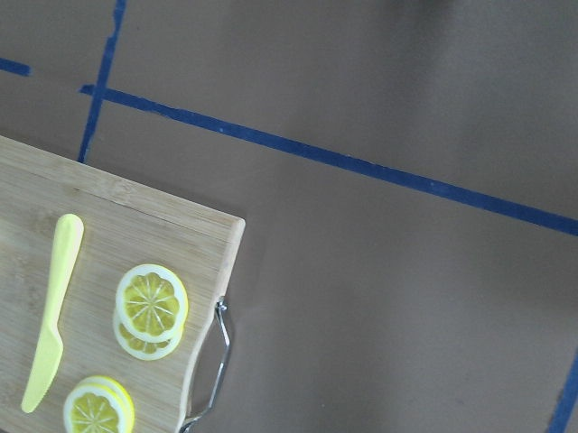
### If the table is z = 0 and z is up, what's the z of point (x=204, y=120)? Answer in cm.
0.0 cm

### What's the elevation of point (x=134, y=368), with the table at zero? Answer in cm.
1.9 cm

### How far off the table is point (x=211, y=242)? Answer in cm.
1.6 cm

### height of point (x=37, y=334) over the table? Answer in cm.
1.8 cm

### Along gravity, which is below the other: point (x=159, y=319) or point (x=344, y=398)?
Point (x=344, y=398)

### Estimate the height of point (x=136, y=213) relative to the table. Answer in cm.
1.7 cm

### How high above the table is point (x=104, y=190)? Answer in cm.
1.6 cm

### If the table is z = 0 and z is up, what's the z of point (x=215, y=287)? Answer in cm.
1.6 cm

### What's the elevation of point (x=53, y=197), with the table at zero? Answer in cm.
1.7 cm

